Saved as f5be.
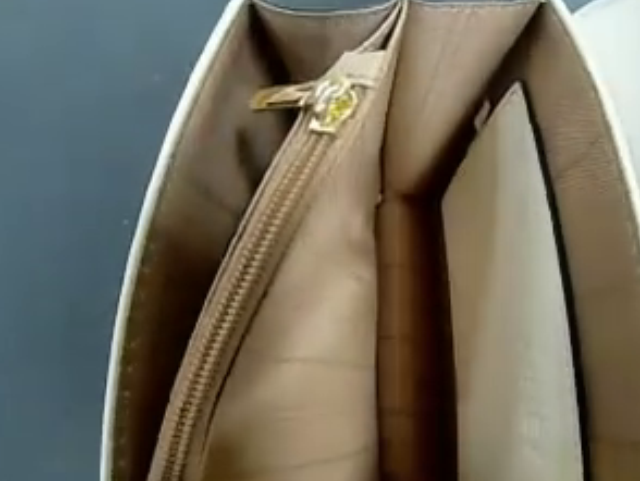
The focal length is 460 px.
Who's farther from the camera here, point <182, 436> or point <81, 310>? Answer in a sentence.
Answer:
That's point <81, 310>.
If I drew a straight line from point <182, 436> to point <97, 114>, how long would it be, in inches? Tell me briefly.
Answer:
Somewhere around 6.2 in.
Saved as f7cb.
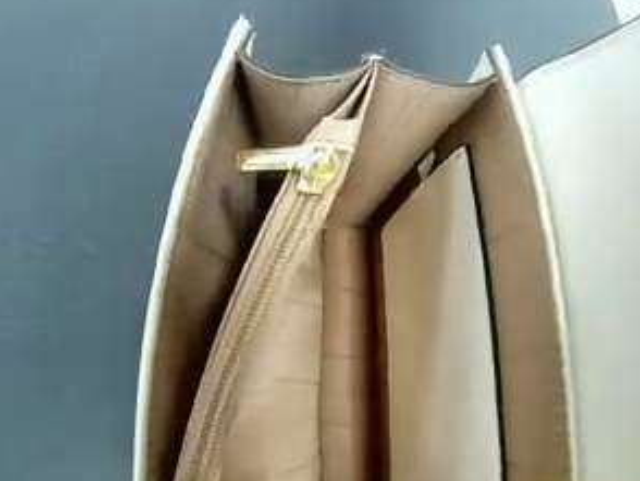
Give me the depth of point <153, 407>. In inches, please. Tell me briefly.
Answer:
Roughly 3.2 in from the viewpoint.
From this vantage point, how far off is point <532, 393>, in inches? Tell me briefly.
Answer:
Approximately 4.1 in.
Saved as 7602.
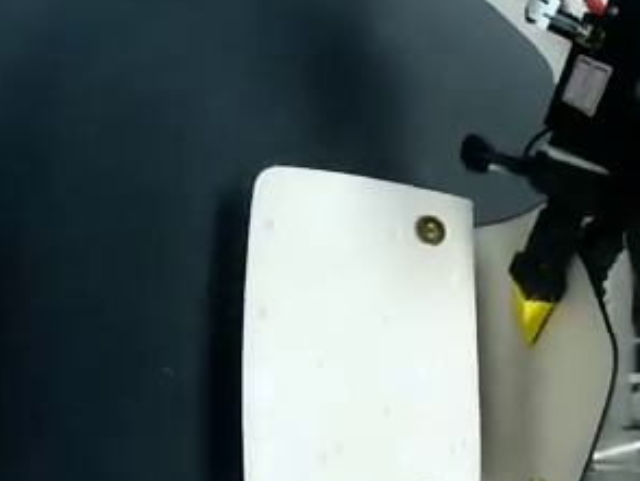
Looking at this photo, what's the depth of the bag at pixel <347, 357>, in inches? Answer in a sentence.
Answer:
I'd say 8.6 in.
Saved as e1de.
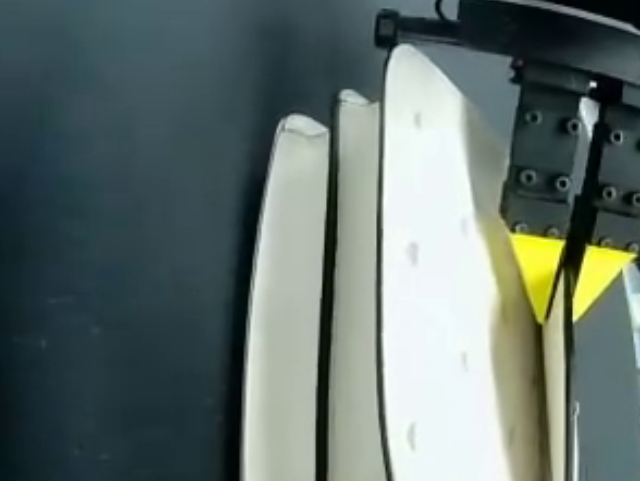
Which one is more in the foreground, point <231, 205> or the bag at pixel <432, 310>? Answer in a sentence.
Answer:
The bag at pixel <432, 310> is closest.
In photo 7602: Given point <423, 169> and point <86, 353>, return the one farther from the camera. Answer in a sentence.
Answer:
Point <423, 169> is the more distant one.
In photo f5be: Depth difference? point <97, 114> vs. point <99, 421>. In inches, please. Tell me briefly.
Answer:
1.1 in, approximately.
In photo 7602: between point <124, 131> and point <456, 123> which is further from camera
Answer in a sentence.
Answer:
My answer is point <456, 123>.
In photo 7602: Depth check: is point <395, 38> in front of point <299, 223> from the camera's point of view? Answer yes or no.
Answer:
No
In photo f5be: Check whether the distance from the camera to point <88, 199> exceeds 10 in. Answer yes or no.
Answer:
No
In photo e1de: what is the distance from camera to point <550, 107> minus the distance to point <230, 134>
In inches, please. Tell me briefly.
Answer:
Approximately -1.5 in.
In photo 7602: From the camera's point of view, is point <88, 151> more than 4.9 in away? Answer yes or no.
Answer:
Yes
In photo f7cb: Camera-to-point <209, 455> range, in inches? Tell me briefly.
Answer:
Approximately 3.3 in.
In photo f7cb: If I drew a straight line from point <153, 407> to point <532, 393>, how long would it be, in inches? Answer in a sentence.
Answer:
The distance is about 3.5 in.
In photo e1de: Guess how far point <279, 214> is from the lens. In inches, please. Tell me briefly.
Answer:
6.8 in.
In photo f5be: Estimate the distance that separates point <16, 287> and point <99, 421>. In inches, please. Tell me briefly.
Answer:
Straight line: 2.4 in.
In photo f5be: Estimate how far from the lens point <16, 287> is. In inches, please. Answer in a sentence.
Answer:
It's 6.1 in away.
